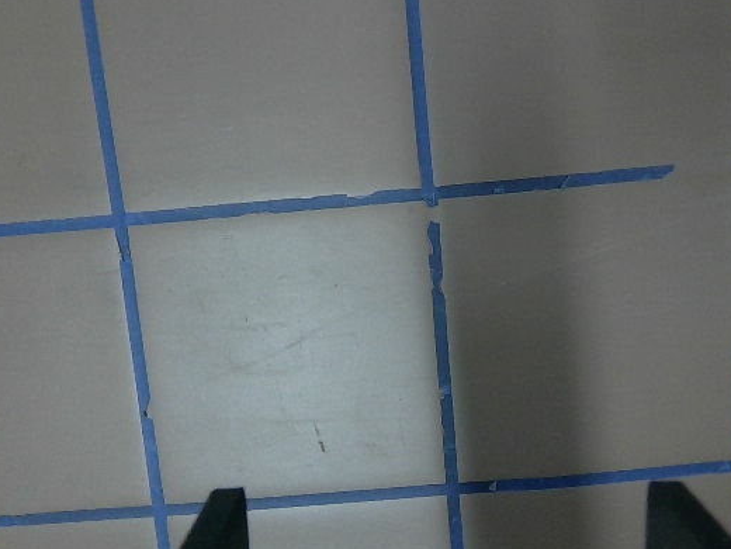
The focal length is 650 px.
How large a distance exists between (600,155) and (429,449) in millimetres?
267

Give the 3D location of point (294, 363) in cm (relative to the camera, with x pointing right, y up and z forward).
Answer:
(-5.6, -7.1, 52.3)

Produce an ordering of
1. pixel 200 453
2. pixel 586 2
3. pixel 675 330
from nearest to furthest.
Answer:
1. pixel 586 2
2. pixel 675 330
3. pixel 200 453

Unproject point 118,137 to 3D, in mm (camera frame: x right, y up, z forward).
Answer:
(-187, 104, 502)

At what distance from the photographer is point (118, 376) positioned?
531 millimetres

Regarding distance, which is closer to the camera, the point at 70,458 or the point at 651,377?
the point at 651,377

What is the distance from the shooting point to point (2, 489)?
1.809 feet

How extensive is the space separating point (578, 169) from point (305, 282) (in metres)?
0.226

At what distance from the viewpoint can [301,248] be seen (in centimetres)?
50.8

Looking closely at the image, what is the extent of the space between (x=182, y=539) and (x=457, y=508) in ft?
0.753

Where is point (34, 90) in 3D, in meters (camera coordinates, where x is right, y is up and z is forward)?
(-0.250, 0.139, 0.500)

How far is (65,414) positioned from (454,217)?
1.150ft

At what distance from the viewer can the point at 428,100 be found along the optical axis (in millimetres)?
486

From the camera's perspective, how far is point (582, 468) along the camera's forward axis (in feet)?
1.719

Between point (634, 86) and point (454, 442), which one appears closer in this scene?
point (634, 86)

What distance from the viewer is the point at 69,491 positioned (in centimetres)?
54.9

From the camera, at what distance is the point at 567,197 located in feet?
1.612

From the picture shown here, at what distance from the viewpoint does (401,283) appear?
1.667 feet

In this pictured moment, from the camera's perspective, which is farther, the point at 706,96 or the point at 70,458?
the point at 70,458

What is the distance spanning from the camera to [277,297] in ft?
1.689

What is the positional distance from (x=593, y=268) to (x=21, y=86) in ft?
1.500

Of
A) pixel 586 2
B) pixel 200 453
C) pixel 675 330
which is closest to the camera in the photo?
pixel 586 2

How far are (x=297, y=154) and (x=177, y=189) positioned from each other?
0.096 m
